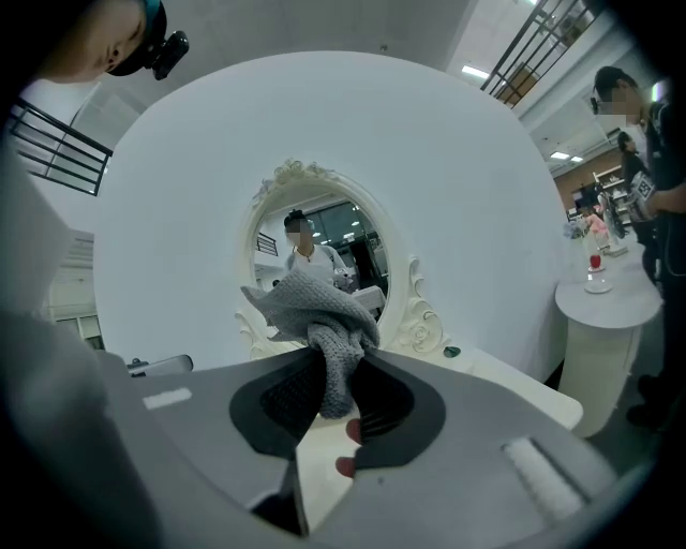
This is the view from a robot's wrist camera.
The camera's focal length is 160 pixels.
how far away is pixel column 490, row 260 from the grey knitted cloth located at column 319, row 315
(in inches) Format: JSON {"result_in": 27.1}
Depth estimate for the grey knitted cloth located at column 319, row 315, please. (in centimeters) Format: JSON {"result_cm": 9.8}
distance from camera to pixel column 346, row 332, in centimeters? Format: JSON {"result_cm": 9.6}
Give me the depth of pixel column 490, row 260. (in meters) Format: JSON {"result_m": 0.485}
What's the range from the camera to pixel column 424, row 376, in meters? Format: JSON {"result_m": 0.061}
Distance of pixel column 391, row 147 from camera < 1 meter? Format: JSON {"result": true}
